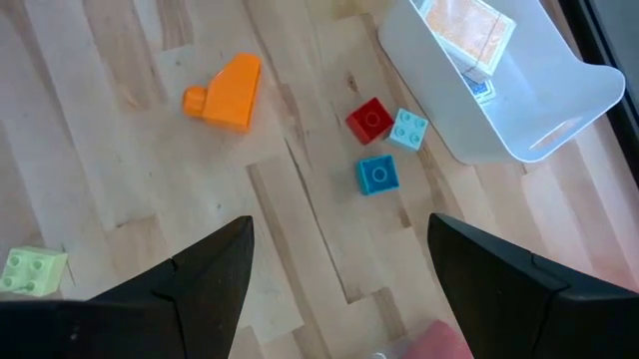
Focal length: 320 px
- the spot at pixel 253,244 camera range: 103 millimetres.
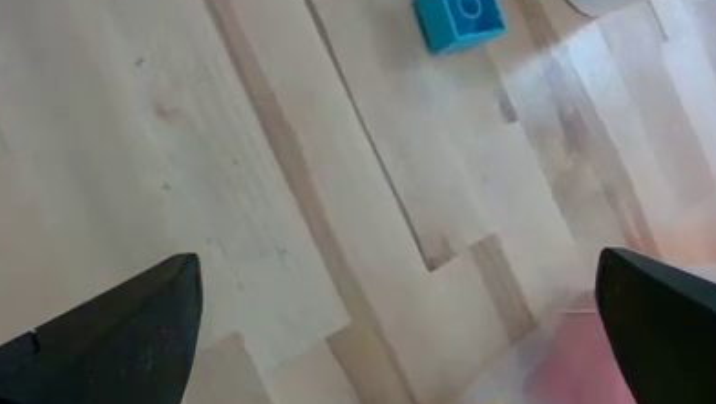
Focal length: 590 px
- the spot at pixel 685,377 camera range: 84 millimetres.
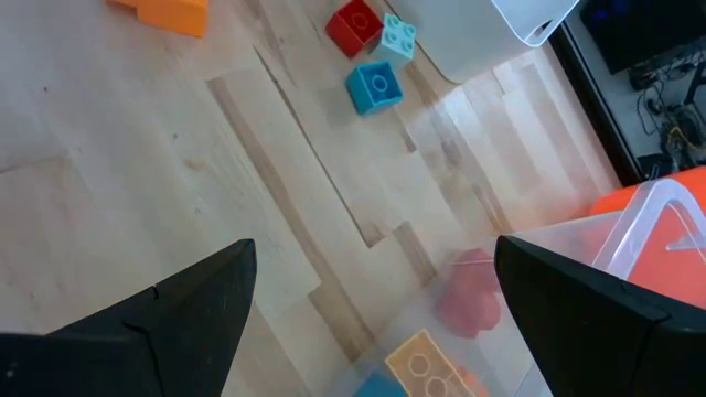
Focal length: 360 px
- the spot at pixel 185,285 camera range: 74 millimetres.
